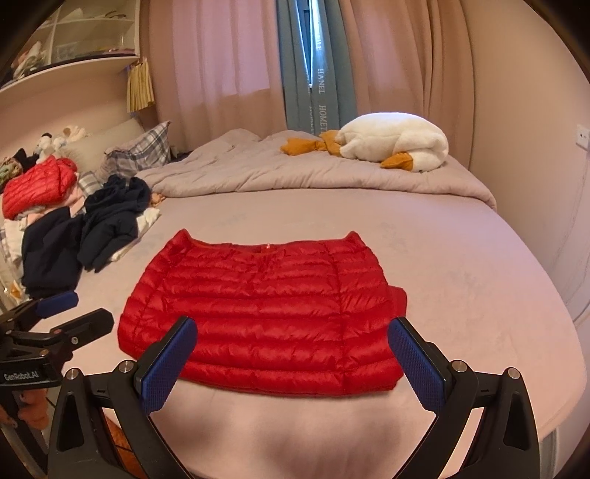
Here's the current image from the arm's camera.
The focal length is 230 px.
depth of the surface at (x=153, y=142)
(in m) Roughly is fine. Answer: 1.07 m.
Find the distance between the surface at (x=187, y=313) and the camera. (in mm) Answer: 288 mm.
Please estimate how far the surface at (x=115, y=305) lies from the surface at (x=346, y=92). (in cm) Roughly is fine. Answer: 152 cm.
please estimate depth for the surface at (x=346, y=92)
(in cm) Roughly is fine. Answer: 112 cm.
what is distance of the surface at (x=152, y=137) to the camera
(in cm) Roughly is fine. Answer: 107 cm.
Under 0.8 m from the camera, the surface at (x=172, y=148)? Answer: No.
